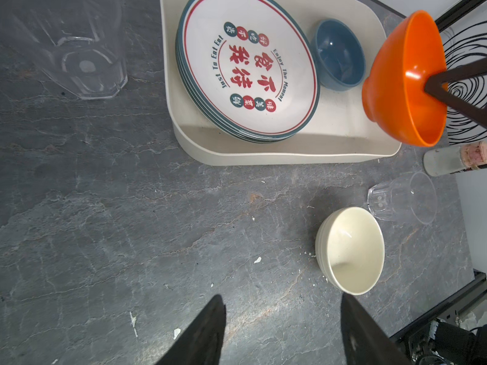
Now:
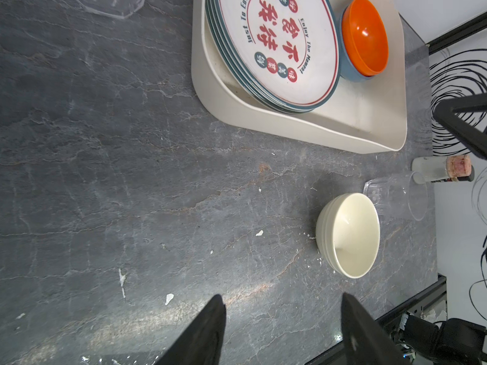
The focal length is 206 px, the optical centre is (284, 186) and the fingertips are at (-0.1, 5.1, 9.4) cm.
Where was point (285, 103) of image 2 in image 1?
[264, 135]
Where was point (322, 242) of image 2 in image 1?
[321, 261]
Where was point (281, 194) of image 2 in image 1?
[276, 219]
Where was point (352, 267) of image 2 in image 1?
[354, 284]
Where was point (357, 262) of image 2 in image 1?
[360, 276]
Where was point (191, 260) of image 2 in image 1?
[193, 295]
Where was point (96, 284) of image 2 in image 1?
[112, 328]
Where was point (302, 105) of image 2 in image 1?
[282, 133]
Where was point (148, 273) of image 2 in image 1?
[155, 312]
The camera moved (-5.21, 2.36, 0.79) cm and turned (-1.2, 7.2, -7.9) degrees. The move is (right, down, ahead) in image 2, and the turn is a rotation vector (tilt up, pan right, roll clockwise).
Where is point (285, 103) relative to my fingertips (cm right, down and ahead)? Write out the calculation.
In image 1: (264, 135)
Lens distortion: small
With the camera's turn undone = (264, 135) rotated by (1.2, -7.2, 7.9) degrees = (245, 125)
Shift in x = 245 - 285 = -40 px
Pixels from centre = 245 - 284 = -39 px
Depth = (focal length * move right - pixels from centre * move ahead) / shift = (206 * (-5.21) - (-39) * 0.79) / (-40) = (-1073.26 - (-30.81)) / (-40) = -1042.45 / (-40) = 26.1 cm
Right of the camera ~ 0.2 cm
Down from the camera ~ -9.8 cm
Offset = (right, down, depth) - fingertips = (0.2, -9.8, 26.1) - (-0.1, 5.1, 9.4) = (0.3, -14.9, 16.7) cm
Is that point where the fingertips would close? no
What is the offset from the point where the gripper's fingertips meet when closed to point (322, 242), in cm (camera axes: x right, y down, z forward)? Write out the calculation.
In image 1: (321, 261)
Lens distortion: small
With the camera's turn undone = (321, 261) rotated by (1.2, -7.2, 7.9) degrees = (285, 258)
Shift in x = 285 - 322 = -37 px
Pixels from centre = 285 - 284 = 1 px
Depth = (focal length * move right - pixels from centre * move ahead) / shift = (206 * (-5.21) - 1 * 0.79) / (-37) = (-1073.26 - 0.79) / (-37) = -1074.05 / (-37) = 29.0 cm
Right of the camera ~ 5.4 cm
Down from the camera ~ 7.4 cm
Offset = (right, down, depth) - fingertips = (5.4, 7.4, 29.0) - (-0.1, 5.1, 9.4) = (5.5, 2.3, 19.6) cm
Is that point where the fingertips would close? no
